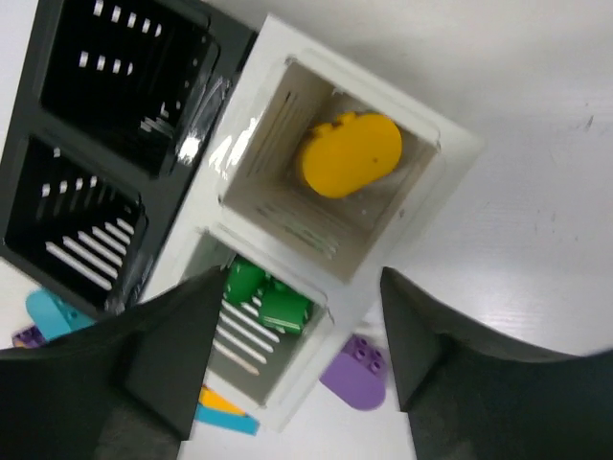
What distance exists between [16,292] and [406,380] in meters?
0.468

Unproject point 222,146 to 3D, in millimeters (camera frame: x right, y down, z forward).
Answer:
(-43, -38, 177)

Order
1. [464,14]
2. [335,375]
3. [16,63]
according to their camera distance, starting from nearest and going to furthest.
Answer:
[464,14] < [335,375] < [16,63]

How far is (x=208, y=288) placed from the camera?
0.129 meters

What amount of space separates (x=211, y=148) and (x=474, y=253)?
0.701 ft

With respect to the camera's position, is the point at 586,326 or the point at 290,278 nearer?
the point at 290,278

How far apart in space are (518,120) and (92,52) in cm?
27.3

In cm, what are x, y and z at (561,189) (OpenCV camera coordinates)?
(17.6, -2.7, 26.5)

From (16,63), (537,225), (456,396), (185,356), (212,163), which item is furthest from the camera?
(16,63)

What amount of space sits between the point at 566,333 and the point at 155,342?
0.314 meters

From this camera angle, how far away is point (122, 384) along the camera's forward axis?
73 mm

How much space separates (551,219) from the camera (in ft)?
0.891

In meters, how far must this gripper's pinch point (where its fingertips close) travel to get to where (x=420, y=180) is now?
0.065

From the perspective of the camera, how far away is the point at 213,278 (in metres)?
0.135

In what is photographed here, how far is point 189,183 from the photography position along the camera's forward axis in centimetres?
18.8

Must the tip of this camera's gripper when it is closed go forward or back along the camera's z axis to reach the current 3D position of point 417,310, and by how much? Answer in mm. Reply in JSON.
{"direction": "back", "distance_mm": 52}

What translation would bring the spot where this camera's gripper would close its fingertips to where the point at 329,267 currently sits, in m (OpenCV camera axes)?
(0.013, 0.000, 0.032)

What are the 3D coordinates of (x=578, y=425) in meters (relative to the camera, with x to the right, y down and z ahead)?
(0.030, 0.022, 0.042)

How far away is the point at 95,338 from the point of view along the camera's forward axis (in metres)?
0.077

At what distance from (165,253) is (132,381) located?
130mm

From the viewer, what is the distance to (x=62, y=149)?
19.5cm

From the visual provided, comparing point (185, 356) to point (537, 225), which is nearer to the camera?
point (185, 356)

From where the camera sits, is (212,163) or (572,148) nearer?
(212,163)

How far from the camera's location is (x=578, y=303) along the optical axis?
28.2 cm

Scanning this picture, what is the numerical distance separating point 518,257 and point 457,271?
4.6 centimetres

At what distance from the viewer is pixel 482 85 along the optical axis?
0.260 meters

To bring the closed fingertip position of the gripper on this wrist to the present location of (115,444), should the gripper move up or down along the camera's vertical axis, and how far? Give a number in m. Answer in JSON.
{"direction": "down", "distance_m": 0.024}
